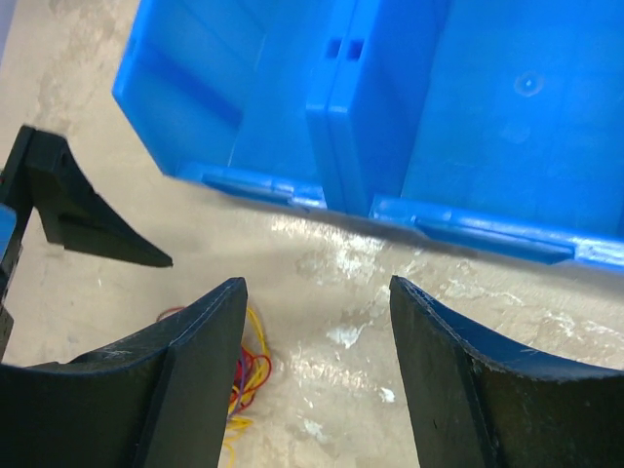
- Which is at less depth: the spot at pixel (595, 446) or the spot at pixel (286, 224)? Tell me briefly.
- It looks like the spot at pixel (595, 446) is nearer.
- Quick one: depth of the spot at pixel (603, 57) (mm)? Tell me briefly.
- I'd say 228 mm.
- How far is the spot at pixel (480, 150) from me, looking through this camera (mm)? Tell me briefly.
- 248 mm, roughly.
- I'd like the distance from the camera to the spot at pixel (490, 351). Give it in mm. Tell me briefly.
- I'd say 77 mm.
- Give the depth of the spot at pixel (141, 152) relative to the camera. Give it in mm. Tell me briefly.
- Roughly 381 mm from the viewpoint.
